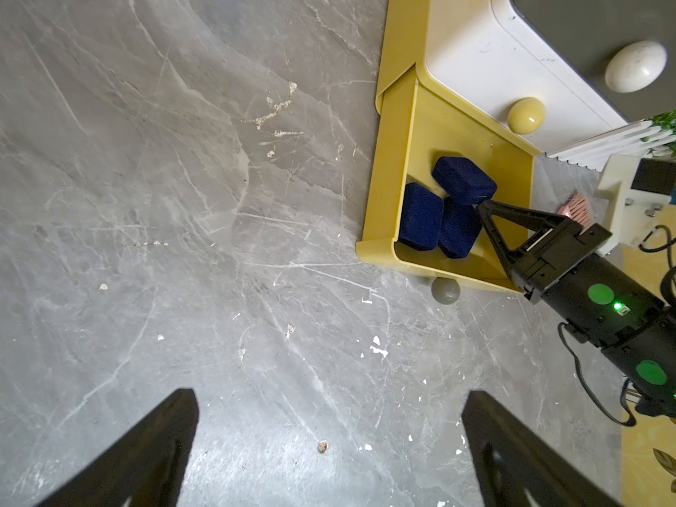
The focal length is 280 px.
Operator: Which has the lower depth value, the open yellow drawer @ (x=457, y=131) or point (x=149, y=167)?
Robot: Point (x=149, y=167) is closer to the camera.
Operator: Does the top box @ (x=464, y=180) appear closer to the camera than point (x=442, y=28) in this picture?
Robot: No.
Operator: How far from the camera would you say point (x=423, y=50) is?
Robot: 24.1 centimeters.
Operator: Next: point (x=493, y=400) or point (x=628, y=313), which is closer to the camera?
Robot: The nearer one is point (x=493, y=400).
